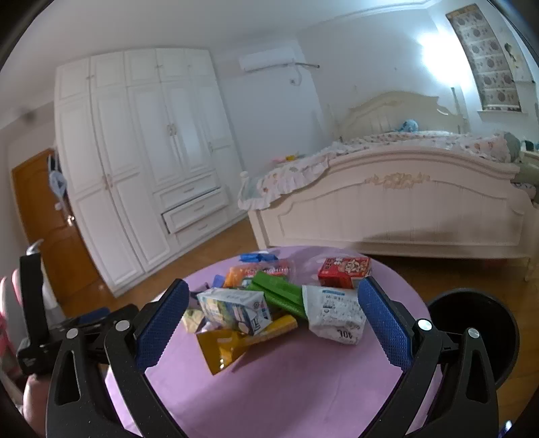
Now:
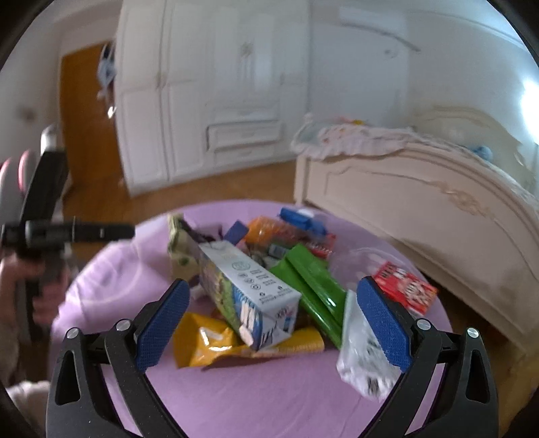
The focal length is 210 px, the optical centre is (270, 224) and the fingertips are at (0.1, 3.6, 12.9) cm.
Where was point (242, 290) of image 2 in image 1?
[230, 301]
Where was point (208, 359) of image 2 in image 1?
[228, 358]
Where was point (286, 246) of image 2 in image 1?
[253, 277]
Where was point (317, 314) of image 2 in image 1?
[286, 306]
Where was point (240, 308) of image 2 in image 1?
[233, 312]
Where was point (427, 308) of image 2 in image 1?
[365, 272]
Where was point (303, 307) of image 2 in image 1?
[276, 305]
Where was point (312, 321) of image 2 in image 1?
[285, 312]
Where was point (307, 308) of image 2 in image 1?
[278, 304]
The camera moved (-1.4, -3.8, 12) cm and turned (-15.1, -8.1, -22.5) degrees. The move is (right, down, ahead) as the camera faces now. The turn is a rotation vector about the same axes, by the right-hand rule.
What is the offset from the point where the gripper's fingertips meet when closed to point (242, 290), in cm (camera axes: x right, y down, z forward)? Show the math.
Match in image 1: (230, 301)
Lens distortion: small
Corrected for the turn = (230, 301) rotated by (15.1, 8.1, 22.5) degrees = (247, 229)
Shift in y = 229 - 290 = -61 px
Pixels from centre = 229 - 224 = 5 px
Depth = (focal length * move down - pixels from centre * move ahead) / shift = (210 * (-3.8) - 5 * 12) / (-61) = (-798 - 60) / (-61) = -858 / (-61) = 14.1 cm
Right of the camera ≈ -1.9 cm
Down from the camera ≈ 4.6 cm
Offset = (right, down, depth) - fingertips = (-1.9, 4.6, 14.1) - (0.1, 3.6, 12.9) = (-2.0, 1.0, 1.2) cm
Between the fingers? maybe
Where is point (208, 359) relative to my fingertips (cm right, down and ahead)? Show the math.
Match in image 1: (228, 358)
Lens distortion: large, but it has little effect on this depth
Corrected for the turn = (228, 358) rotated by (15.1, 8.1, 22.5) degrees = (229, 272)
Shift in y = 272 - 359 = -87 px
Pixels from centre = 272 - 224 = 48 px
Depth = (focal length * move down - pixels from centre * move ahead) / shift = (210 * (-3.8) - 48 * 12) / (-87) = (-798 - 576) / (-87) = -1374 / (-87) = 15.8 cm
Right of the camera ≈ -5.7 cm
Down from the camera ≈ 12.4 cm
Offset = (right, down, depth) - fingertips = (-5.7, 12.4, 15.8) - (0.1, 3.6, 12.9) = (-5.8, 8.8, 2.9) cm
Between the fingers? no
